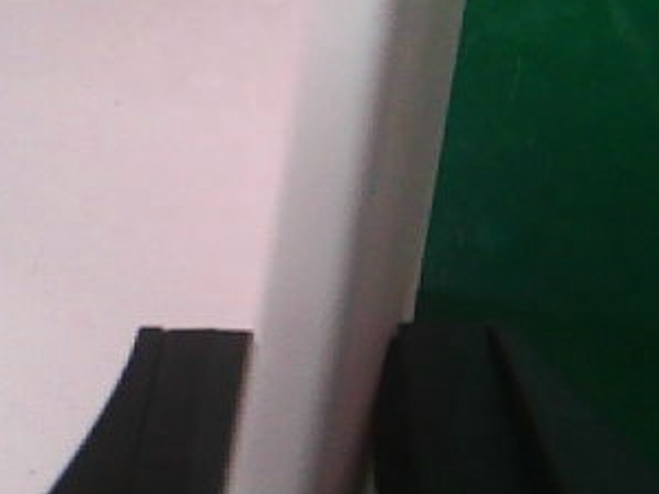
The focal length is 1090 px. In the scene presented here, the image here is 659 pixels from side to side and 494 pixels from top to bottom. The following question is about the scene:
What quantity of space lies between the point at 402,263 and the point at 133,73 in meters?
0.10

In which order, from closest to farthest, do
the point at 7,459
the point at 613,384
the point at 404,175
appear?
the point at 404,175, the point at 7,459, the point at 613,384

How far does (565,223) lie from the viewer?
0.35 meters

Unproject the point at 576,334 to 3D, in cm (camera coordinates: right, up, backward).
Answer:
(7.6, -2.7, -34.2)

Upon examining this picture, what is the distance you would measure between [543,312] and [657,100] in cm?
8.3

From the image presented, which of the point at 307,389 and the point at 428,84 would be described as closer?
the point at 307,389

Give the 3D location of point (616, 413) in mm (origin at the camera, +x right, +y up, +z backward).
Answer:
(85, -49, -333)

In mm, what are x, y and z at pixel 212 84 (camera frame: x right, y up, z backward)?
(-24, 33, -217)

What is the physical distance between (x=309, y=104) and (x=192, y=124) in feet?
0.41

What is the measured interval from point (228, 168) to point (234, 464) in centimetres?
13.5

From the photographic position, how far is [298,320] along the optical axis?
0.302ft

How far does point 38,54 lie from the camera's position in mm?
219

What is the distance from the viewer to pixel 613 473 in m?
0.09

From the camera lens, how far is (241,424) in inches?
3.63

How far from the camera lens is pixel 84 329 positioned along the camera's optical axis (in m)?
0.22

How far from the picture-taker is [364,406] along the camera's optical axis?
4.11 inches

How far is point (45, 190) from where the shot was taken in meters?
0.22

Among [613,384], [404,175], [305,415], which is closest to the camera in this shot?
[305,415]

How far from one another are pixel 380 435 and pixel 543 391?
0.66 inches

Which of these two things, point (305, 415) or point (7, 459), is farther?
point (7, 459)

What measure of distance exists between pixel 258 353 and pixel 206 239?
0.424 feet

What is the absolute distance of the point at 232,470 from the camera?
0.09 meters
